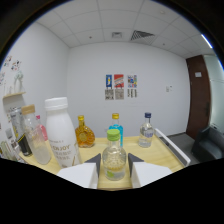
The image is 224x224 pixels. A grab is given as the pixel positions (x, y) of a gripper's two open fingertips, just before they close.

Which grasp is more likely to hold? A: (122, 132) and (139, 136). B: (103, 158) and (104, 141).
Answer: B

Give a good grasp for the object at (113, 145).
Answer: [[92, 148], [134, 145]]

